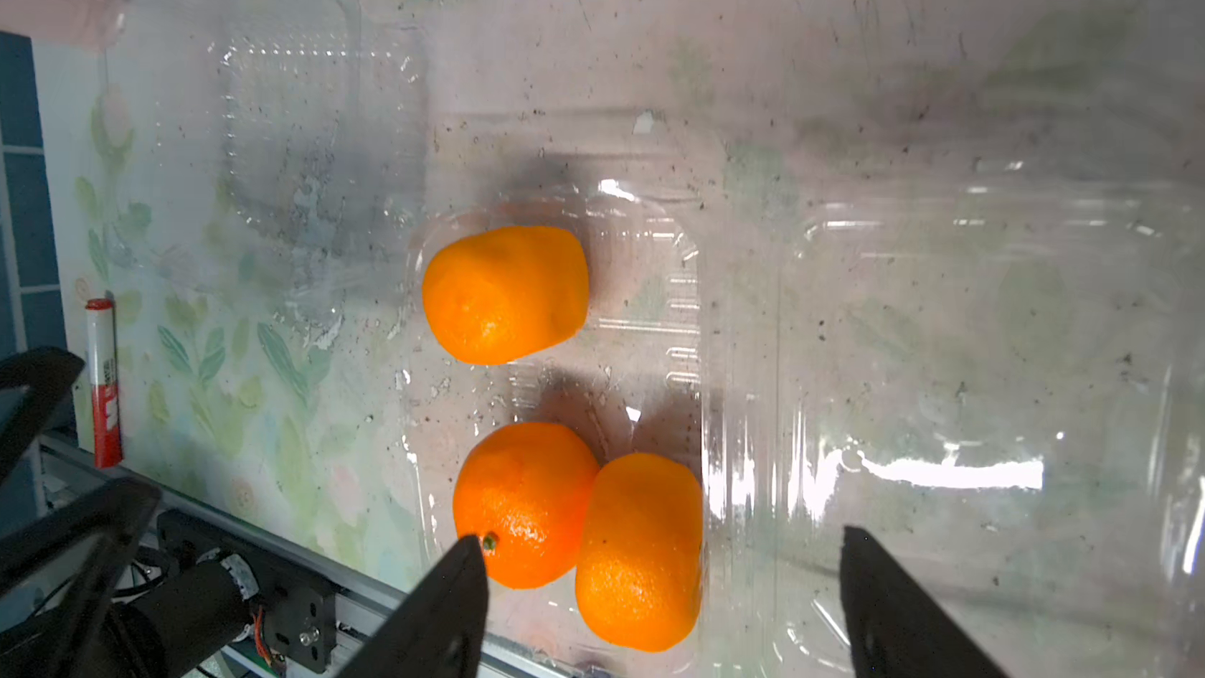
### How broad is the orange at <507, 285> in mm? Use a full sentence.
A grasp on the orange at <507, 285> requires a jaw opening of about 73 mm.

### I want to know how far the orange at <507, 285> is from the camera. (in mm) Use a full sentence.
The z-distance from the camera to the orange at <507, 285> is 205 mm.

